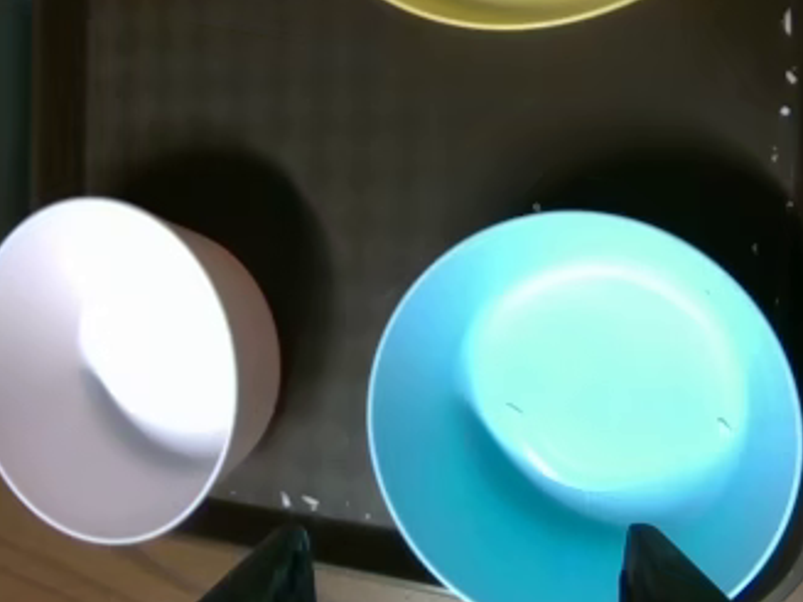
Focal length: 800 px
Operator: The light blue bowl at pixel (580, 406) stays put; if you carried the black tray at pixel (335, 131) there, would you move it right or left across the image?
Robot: right
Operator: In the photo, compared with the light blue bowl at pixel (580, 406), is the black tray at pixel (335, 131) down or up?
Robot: up
